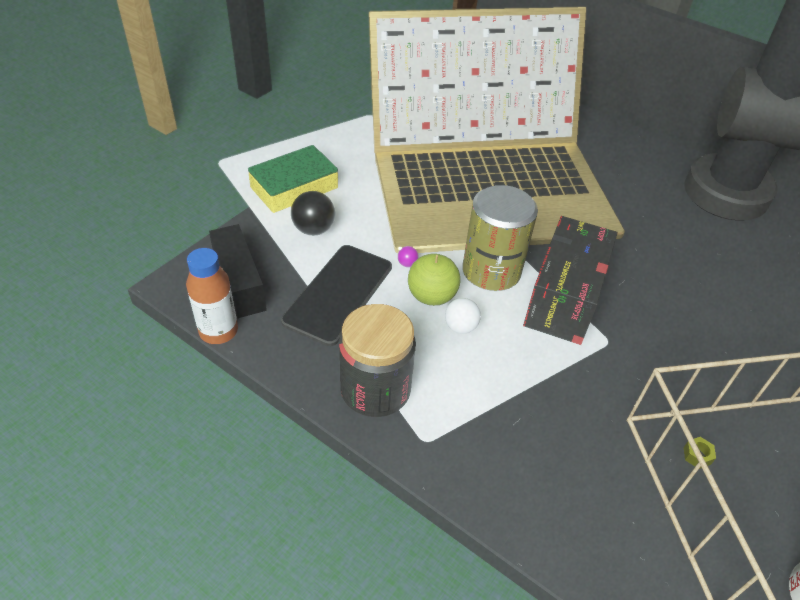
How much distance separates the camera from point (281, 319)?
774 mm

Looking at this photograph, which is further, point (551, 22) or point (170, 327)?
point (551, 22)

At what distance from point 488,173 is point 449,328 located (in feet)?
0.947

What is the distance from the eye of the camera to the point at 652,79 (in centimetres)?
106.1

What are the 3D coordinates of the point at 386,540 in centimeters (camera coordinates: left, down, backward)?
(2.6, 46.6, -132.3)

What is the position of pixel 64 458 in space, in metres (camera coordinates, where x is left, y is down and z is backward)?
(0.691, 0.326, -1.405)

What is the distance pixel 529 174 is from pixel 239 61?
1619 mm

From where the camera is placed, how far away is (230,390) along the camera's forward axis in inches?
60.54

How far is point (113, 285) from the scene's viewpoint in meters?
1.734

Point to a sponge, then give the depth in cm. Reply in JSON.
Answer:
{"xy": [292, 177], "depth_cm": 90.5}

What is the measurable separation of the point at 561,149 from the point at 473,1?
1.597 meters

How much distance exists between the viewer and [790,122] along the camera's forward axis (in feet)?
2.761

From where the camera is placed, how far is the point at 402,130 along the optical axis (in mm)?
984

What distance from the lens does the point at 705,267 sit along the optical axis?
87.9 cm

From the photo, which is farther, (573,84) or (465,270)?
(573,84)

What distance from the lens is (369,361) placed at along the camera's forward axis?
2.072 ft

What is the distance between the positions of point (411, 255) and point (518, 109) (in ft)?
1.060

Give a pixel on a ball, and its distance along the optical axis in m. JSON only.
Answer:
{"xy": [312, 213], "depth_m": 0.839}

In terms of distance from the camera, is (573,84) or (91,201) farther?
(91,201)
